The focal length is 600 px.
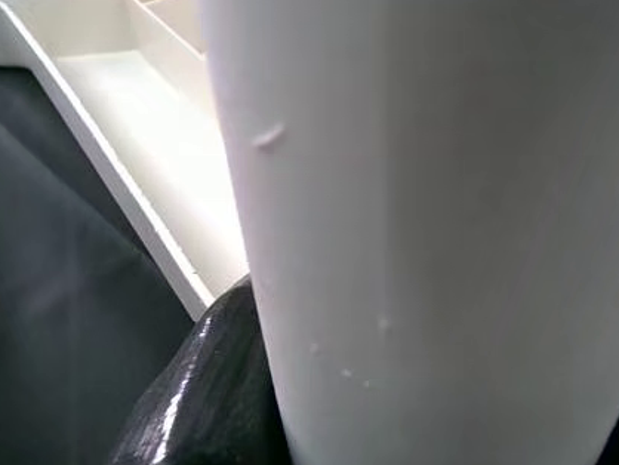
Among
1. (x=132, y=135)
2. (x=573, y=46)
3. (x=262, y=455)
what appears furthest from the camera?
(x=132, y=135)

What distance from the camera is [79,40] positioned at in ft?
1.051

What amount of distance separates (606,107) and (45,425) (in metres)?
0.158

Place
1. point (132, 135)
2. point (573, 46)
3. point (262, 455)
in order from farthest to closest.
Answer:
point (132, 135), point (262, 455), point (573, 46)

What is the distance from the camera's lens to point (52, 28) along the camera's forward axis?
12.35 inches

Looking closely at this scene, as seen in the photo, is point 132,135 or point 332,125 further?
point 132,135

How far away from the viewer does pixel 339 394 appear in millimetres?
54

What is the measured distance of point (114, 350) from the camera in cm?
18.0

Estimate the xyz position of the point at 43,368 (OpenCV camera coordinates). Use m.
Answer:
(-0.074, 0.038, 0.176)

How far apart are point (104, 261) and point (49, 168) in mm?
73

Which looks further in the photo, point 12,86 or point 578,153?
point 12,86

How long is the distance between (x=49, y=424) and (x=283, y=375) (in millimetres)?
124

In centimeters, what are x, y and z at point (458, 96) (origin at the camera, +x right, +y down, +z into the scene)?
(1.1, -1.0, 4.3)

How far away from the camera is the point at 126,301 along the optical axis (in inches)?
7.69

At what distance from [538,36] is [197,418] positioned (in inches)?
1.79

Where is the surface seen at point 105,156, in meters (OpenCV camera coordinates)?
(-0.070, -0.026, 0.214)

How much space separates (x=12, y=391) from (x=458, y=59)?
0.164 m

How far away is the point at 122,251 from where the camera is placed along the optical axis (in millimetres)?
214

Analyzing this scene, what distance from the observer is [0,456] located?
5.97 inches

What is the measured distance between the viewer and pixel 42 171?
259mm

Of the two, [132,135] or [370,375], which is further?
[132,135]

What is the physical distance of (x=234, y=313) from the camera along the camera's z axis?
0.228 feet
